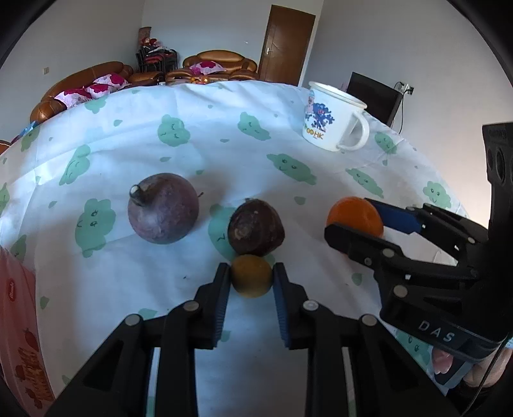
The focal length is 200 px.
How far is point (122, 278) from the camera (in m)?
0.111
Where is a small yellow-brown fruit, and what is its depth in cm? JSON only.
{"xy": [251, 276], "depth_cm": 10.9}
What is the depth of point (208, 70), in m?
2.397
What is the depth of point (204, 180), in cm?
18.8
